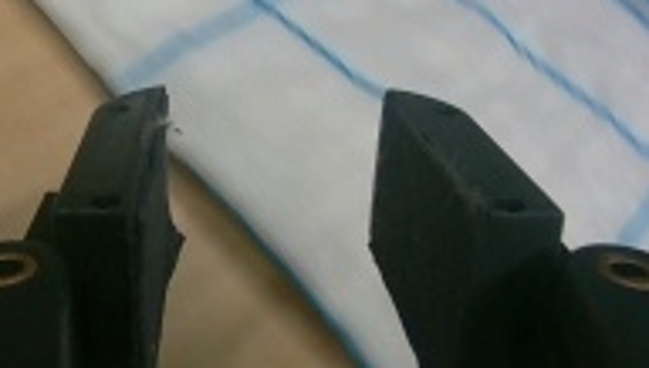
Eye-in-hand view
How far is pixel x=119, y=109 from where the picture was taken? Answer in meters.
0.091 m
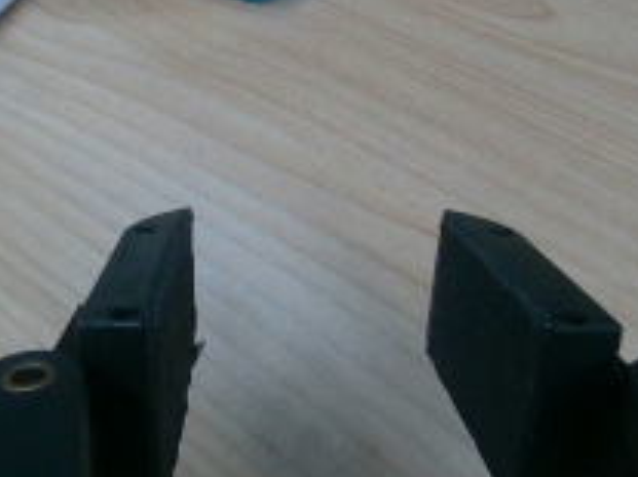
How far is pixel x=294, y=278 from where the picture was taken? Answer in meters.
0.151 m
